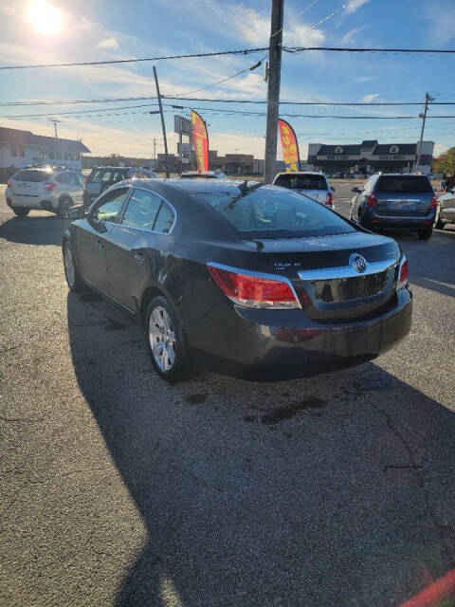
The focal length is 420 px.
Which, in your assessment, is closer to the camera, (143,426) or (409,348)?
(143,426)

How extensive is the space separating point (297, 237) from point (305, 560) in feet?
6.71

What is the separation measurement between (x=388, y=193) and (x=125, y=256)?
30.4ft

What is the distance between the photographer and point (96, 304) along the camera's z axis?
5391 millimetres

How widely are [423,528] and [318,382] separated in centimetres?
151

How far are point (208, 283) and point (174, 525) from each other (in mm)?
1439

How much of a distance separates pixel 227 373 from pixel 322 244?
1108 millimetres

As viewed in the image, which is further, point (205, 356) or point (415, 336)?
point (415, 336)

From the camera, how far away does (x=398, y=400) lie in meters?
3.22

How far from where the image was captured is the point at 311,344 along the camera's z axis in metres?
2.63

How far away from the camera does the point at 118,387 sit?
3389mm

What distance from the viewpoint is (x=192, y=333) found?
9.80ft

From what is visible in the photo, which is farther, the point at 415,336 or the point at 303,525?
the point at 415,336

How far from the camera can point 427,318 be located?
202 inches

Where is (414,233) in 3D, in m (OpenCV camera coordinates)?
(5.95, -2.22, 13.32)

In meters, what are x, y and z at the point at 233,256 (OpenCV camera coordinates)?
(0.04, -0.30, 2.70)

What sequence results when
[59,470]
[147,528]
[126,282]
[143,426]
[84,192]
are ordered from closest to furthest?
[147,528] → [59,470] → [143,426] → [126,282] → [84,192]

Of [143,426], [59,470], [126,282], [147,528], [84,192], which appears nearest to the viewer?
[147,528]

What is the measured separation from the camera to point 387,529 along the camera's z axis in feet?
6.71

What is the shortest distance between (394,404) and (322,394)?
1.75 feet

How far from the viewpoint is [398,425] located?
2.90 meters

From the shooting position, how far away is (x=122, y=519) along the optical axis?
208 cm

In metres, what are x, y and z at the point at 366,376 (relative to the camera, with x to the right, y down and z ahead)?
(1.20, 0.63, 3.62)
